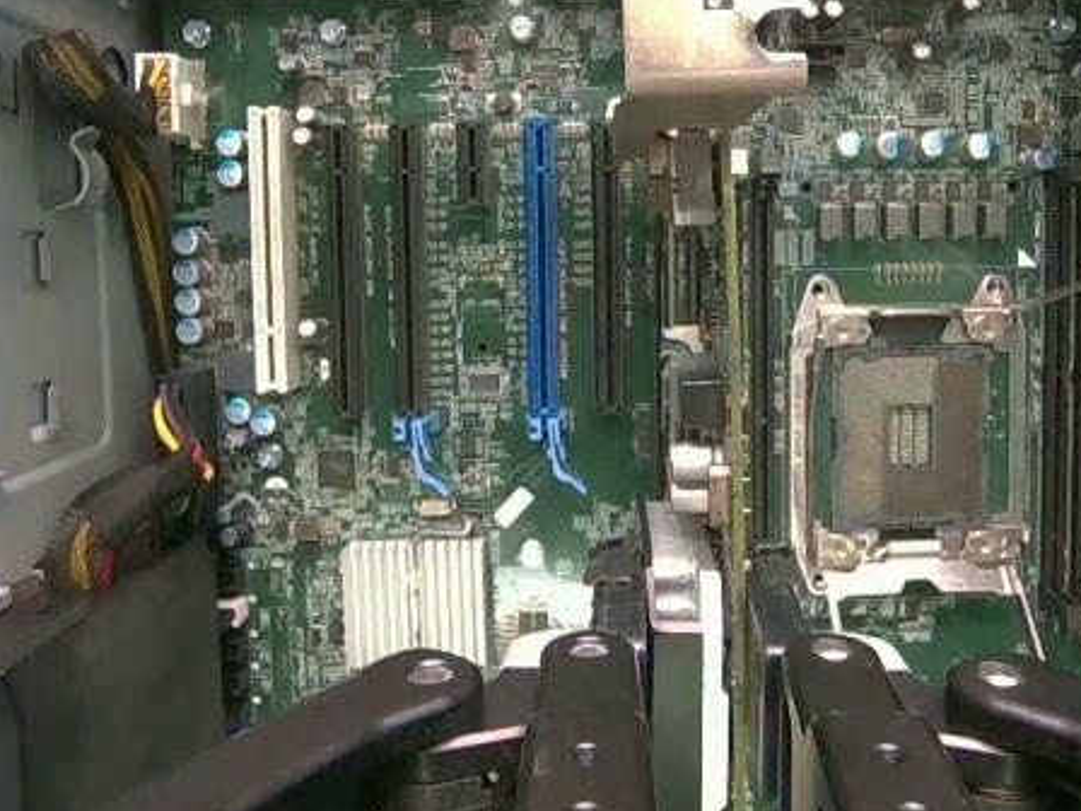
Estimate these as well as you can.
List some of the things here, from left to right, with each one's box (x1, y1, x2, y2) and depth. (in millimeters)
1. black power cable bundle: [22, 31, 215, 591]; 233 mm
2. silver heatsink: [340, 536, 492, 671]; 298 mm

